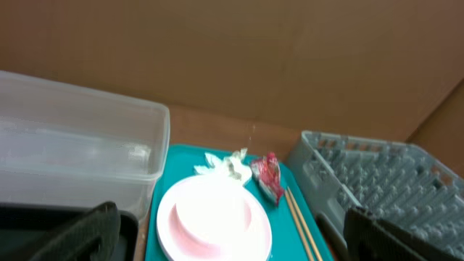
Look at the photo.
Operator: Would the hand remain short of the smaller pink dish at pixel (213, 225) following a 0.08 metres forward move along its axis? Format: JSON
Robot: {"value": true}
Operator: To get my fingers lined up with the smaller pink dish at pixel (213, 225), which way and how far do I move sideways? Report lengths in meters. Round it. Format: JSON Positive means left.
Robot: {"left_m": 0.03}
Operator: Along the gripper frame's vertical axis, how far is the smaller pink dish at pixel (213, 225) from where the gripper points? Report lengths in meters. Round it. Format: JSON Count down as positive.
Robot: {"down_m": 0.20}
